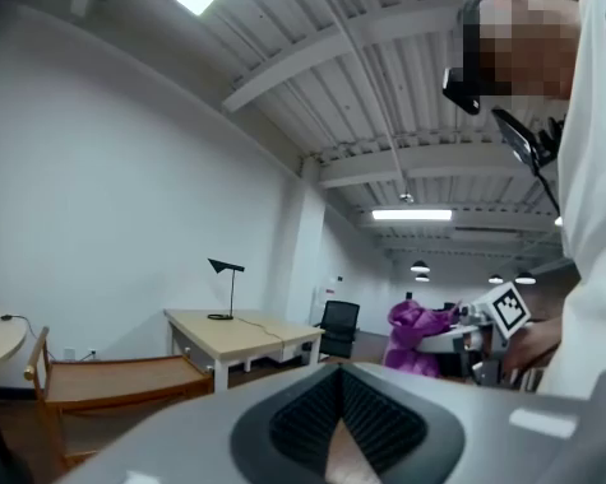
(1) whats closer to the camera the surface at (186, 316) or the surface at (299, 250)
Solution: the surface at (186, 316)
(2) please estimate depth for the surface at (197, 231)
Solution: 160 cm
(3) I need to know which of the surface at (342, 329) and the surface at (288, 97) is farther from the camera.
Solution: the surface at (342, 329)
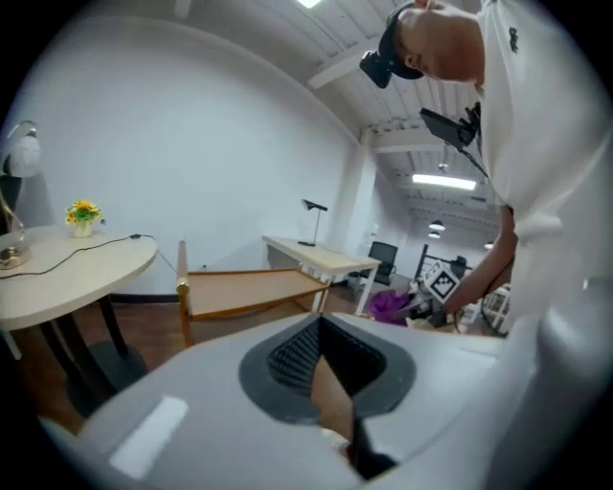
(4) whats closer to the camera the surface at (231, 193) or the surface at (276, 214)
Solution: the surface at (231, 193)
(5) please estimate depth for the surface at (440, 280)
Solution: 27 cm
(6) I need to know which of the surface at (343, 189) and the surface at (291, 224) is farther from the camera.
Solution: the surface at (343, 189)
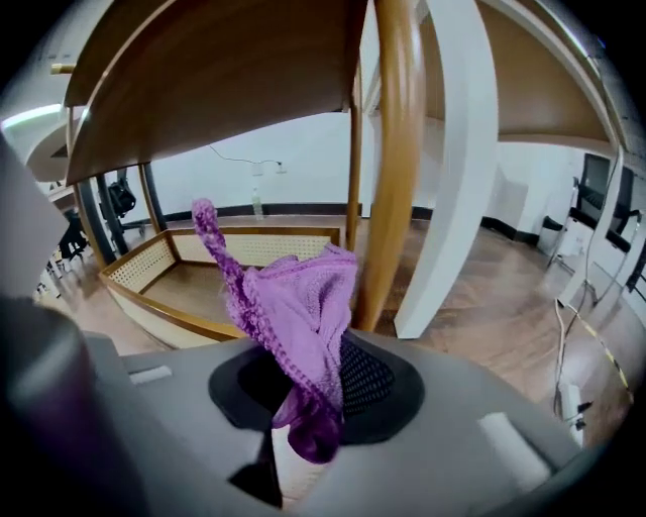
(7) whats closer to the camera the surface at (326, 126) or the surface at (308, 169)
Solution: the surface at (326, 126)
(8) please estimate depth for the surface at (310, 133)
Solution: 77 cm
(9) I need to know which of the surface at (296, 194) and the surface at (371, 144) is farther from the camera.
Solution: the surface at (296, 194)
